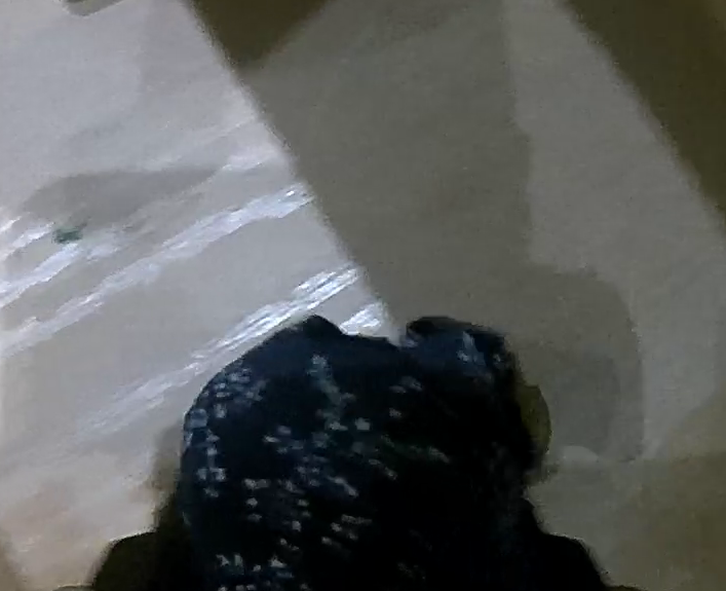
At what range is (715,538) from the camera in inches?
4.78

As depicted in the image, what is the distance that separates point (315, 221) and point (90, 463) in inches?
2.69

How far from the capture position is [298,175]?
12.9 centimetres

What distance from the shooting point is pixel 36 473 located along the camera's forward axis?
0.118 meters

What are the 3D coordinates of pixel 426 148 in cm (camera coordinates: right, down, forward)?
(1.3, -3.1, 13.0)

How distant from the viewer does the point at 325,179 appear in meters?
0.129

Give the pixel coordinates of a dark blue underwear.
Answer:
(357, 488)

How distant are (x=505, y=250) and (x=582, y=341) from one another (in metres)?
0.025

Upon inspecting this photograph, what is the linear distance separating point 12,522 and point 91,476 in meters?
0.023

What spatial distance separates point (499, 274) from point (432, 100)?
40mm

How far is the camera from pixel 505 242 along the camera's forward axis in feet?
0.421

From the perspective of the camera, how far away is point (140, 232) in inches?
4.95

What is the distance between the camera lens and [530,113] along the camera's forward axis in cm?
13.2

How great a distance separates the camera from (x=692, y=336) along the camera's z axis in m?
0.127

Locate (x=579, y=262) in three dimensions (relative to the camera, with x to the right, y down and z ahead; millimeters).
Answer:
(46, -7, 128)
